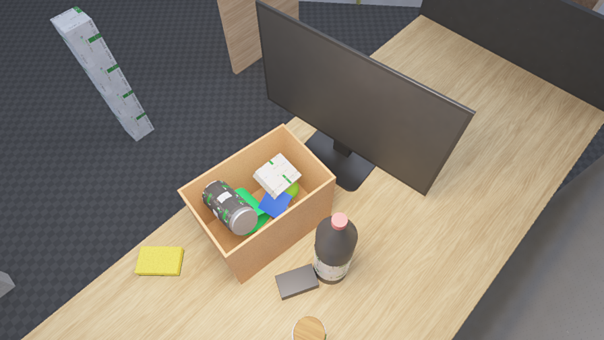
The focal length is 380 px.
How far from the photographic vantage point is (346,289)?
37.27 inches

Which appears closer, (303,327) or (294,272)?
(303,327)

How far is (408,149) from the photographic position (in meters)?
0.905

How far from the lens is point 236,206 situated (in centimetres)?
81.8

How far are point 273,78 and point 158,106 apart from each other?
1475mm

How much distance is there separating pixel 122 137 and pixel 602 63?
7.298 ft

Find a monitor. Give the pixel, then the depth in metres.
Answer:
[357,106], 0.914 metres

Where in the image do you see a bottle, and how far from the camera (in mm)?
(334, 248), 745 mm

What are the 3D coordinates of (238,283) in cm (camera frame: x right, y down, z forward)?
(-16.0, 28.9, 95.7)

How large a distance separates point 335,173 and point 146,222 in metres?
1.225

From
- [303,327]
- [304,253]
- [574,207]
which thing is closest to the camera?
[303,327]

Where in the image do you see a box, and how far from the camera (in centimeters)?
(296,281), 92.7 centimeters

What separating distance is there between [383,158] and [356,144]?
3.37 inches

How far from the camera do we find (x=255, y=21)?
226.2cm

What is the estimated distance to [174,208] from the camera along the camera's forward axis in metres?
1.952

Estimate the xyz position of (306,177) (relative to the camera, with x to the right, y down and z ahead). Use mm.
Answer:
(12, 21, 1014)

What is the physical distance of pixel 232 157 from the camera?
2.924 ft

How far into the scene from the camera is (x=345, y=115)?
974 millimetres

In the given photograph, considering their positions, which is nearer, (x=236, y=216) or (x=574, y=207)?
(x=236, y=216)

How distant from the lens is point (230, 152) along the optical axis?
83.85 inches
